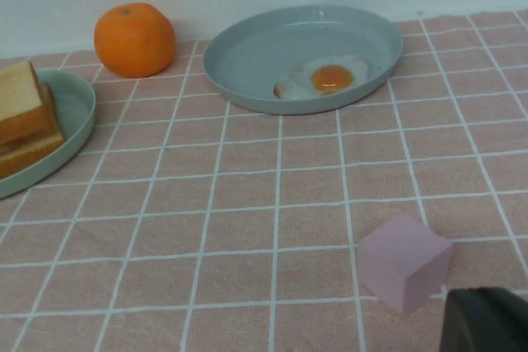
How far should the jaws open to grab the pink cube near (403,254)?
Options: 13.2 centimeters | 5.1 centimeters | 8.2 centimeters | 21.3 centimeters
5.1 centimeters
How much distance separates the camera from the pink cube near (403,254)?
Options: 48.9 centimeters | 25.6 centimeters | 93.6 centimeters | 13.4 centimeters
25.6 centimeters
